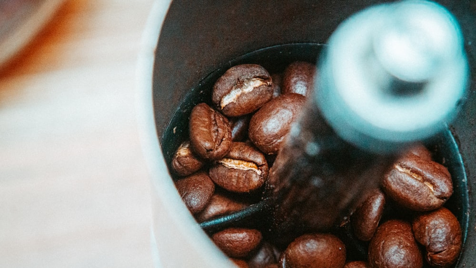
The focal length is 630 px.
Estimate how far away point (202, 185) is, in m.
0.10
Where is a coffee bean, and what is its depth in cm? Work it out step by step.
Location: (418, 183)
Opposite edges: (384, 177), (452, 190)
Apparent span = √((452 - 384)² + (190 - 177)²) = 69 px
Real span ≈ 1.1 cm
Depth = focal length · real span / apparent span = 630 · 1.1 / 69 = 10.0 cm
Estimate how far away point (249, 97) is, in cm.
10.5
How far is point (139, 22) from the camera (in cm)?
12.7
